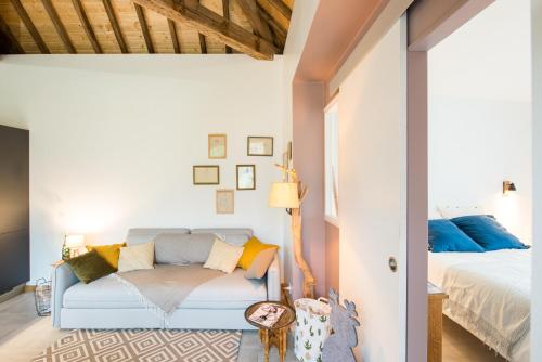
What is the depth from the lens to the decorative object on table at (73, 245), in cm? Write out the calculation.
Edges: (68, 234), (68, 259)
Actual span across the view ≈ 31.1 cm
Apparent span = 259 - 234 = 25 px
Focal length ≈ 260 px
Depth = focal length × actual span / apparent span = 260 × 31.1 / 25 = 323.4 cm
